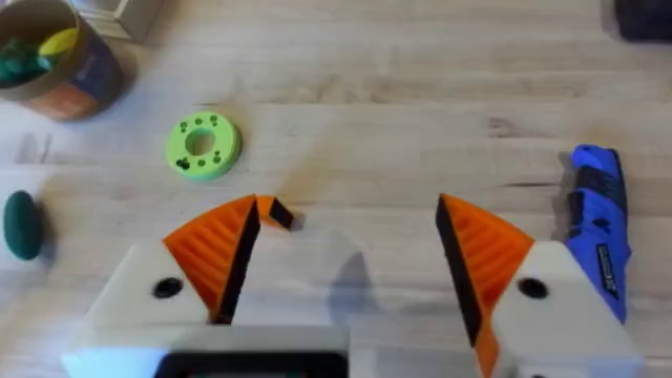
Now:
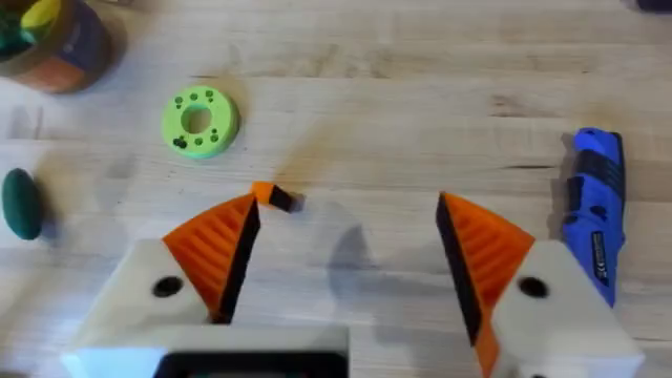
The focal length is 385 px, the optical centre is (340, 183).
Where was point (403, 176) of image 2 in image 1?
[403, 195]
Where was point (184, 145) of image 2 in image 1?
[187, 166]
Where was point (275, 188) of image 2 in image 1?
[275, 201]
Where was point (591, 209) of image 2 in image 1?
[594, 222]
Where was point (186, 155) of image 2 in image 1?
[189, 177]
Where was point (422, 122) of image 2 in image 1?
[421, 143]
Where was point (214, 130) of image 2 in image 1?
[217, 152]
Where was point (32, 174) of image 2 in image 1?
[34, 197]
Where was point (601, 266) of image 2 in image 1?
[608, 278]
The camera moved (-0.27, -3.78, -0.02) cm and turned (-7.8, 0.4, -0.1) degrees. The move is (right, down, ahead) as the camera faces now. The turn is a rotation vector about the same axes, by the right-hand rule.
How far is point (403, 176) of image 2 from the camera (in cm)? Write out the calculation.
Match in image 1: (403, 195)
Lens distortion: small
Corrected for the turn = (403, 195) rotated by (7.8, -0.4, 0.1) degrees = (401, 143)
Parallax in y = 143 - 176 = -33 px
Pixels from centre = 143 - 183 = -40 px
Depth = (focal length * move down - pixels from centre * move ahead) / parallax = (385 * (-3.78) - (-40) * (-0.02)) / (-33) = (-1455.3 - 0.8) / (-33) = -1456.1 / (-33) = 44.1 cm
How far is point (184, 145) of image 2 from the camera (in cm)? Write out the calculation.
Match in image 1: (187, 166)
Lens distortion: small
Corrected for the turn = (187, 166) rotated by (7.8, -0.4, 0.1) degrees = (182, 112)
Parallax in y = 112 - 145 = -33 px
Pixels from centre = 112 - 183 = -71 px
Depth = (focal length * move down - pixels from centre * move ahead) / parallax = (385 * (-3.78) - (-71) * (-0.02)) / (-33) = (-1455.3 - 1.42) / (-33) = -1456.72 / (-33) = 44.1 cm
